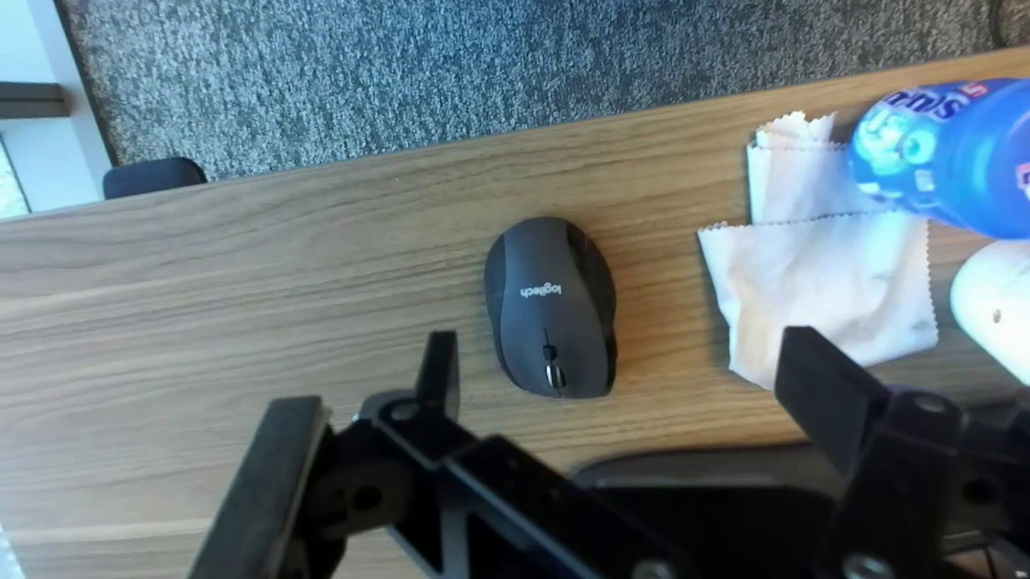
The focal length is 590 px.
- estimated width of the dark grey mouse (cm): 6.5
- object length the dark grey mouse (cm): 9.3
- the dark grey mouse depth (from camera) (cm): 28.8
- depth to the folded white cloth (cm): 29.4
